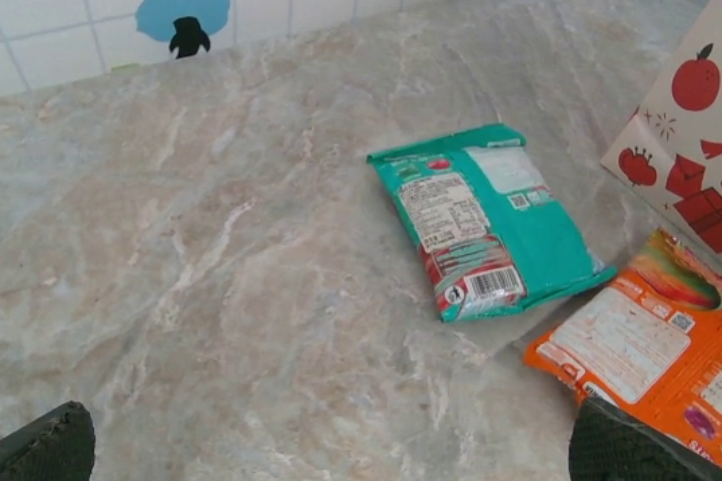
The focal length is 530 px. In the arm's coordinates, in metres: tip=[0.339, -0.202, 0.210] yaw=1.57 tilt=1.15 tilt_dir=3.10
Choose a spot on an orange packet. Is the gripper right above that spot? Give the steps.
Orange packet: at (663, 345)
Where the gripper would land: below the picture
Offset right in the picture ≈ 0.214 m
Offset up in the picture ≈ 0.112 m
Picture right, in the arm's axes = (cos(yaw), sin(yaw)) = (cos(1.57), sin(1.57)) = (0.001, 1.000)
Picture up, in the arm's axes = (-sin(yaw), cos(yaw)) = (-1.000, 0.001)
Move = offset right × picture right + offset up × picture up = 0.214 × (0.001, 1.000) + 0.112 × (-1.000, 0.001) = (-0.112, 0.214) m
Target = tip + move = (0.339, -0.202) + (-0.112, 0.214) = (0.227, 0.012) m
Length of the move = √((-0.112)² + 0.214²) = 0.242 m
Lined up (within 0.02 m)? 0.242 ≥ 0.02, so no
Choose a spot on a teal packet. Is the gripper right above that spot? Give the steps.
Teal packet: at (502, 247)
Where the gripper would land: below the picture
Offset right in the picture ≈ 0.129 m
Offset up in the picture ≈ 0.180 m
Picture right, in the arm's axes = (cos(yaw), sin(yaw)) = (cos(1.57), sin(1.57)) = (0.001, 1.000)
Picture up, in the arm's axes = (-sin(yaw), cos(yaw)) = (-1.000, 0.001)
Move = offset right × picture right + offset up × picture up = 0.129 × (0.001, 1.000) + 0.180 × (-1.000, 0.001) = (-0.180, 0.129) m
Target = tip + move = (0.339, -0.202) + (-0.180, 0.129) = (0.159, -0.073) m
Length of the move = √((-0.180)² + 0.129²) = 0.221 m
Lined up (within 0.02 m)? 0.221 ≥ 0.02, so no
